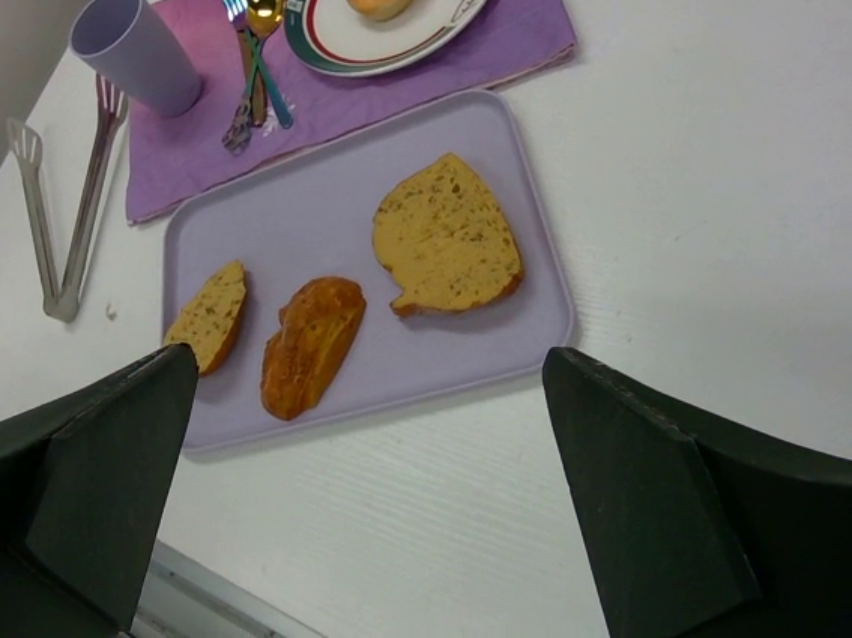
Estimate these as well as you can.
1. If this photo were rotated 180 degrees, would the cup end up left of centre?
no
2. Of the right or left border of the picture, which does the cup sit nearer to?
left
